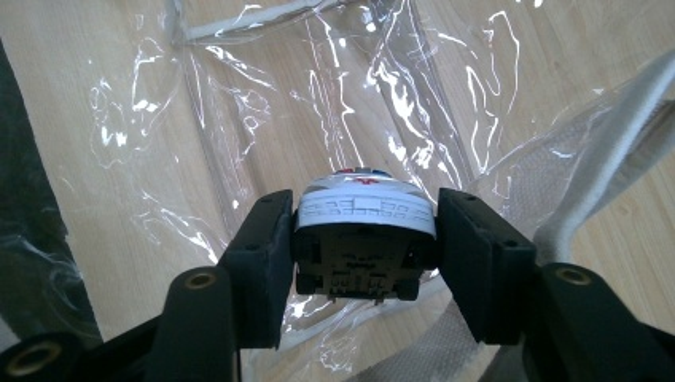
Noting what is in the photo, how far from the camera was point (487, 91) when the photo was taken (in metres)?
0.292

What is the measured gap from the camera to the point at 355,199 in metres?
0.093

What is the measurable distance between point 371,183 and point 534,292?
0.153 feet

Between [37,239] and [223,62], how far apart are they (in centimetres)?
18.2

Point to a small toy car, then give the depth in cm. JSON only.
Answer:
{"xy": [365, 231], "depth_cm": 9.1}

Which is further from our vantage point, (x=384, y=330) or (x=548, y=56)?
(x=548, y=56)

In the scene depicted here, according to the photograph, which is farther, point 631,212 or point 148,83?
point 631,212

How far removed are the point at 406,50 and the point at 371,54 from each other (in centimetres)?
3.0

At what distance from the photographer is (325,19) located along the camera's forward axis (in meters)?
0.280

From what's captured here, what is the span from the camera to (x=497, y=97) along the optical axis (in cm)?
29.2

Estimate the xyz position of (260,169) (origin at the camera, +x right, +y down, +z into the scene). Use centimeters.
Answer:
(-5.8, -1.6, 26.2)

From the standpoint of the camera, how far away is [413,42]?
0.288 meters

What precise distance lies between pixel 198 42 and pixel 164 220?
138mm

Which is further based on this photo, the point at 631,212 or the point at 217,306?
the point at 631,212

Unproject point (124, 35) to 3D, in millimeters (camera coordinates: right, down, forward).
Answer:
(-162, -119, 263)

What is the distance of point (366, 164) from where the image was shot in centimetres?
27.2

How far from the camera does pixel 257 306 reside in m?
0.072

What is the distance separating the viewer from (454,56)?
0.956ft
